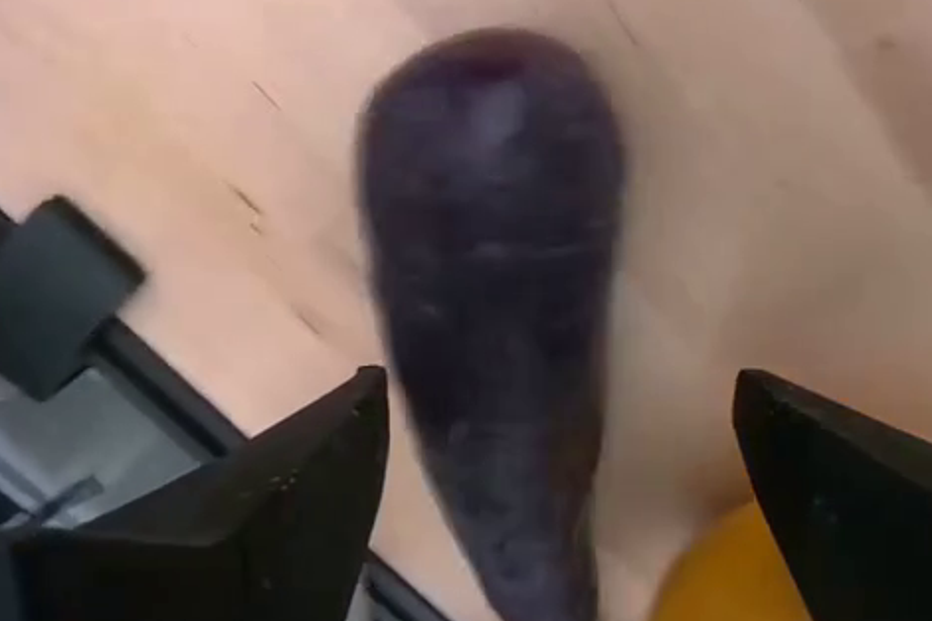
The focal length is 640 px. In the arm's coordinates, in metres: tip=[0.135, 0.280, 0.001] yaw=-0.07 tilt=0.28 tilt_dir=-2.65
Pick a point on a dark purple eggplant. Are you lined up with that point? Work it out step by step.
Dark purple eggplant: at (499, 299)
Spot straight below the gripper: (572, 394)
Offset right in the picture ~ -0.010 m
Offset up in the picture ~ 0.023 m
Picture right, in the arm's axes = (cos(yaw), sin(yaw)) = (cos(-0.07), sin(-0.07)) = (0.998, -0.070)
Picture up, in the arm's axes = (-sin(yaw), cos(yaw)) = (0.070, 0.998)
Move = offset right * picture right + offset up * picture up = -0.010 * (0.998, -0.070) + 0.023 * (0.070, 0.998) = (-0.008, 0.024) m
Goal = tip + move = (0.135, 0.280) + (-0.008, 0.024) = (0.127, 0.304) m
Distance to move = sqrt((-0.008)**2 + 0.024**2) = 0.025 m
Lined up (within 0.02 m)? 0.025 >= 0.02, so no
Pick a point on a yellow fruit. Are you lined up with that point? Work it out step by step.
Yellow fruit: at (745, 576)
Spot straight below the gripper: (572, 394)
Offset right in the picture ~ 0.032 m
Offset up in the picture ~ -0.022 m
Picture right, in the arm's axes = (cos(yaw), sin(yaw)) = (cos(-0.07), sin(-0.07)) = (0.998, -0.070)
Picture up, in the arm's axes = (-sin(yaw), cos(yaw)) = (0.070, 0.998)
Move = offset right * picture right + offset up * picture up = 0.032 * (0.998, -0.070) + (-0.022) * (0.070, 0.998) = (0.030, -0.024) m
Goal = tip + move = (0.135, 0.280) + (0.030, -0.024) = (0.165, 0.256) m
Distance to move = sqrt(0.030**2 + (-0.024)**2) = 0.038 m
Lined up (within 0.02 m)? 0.038 >= 0.02, so no
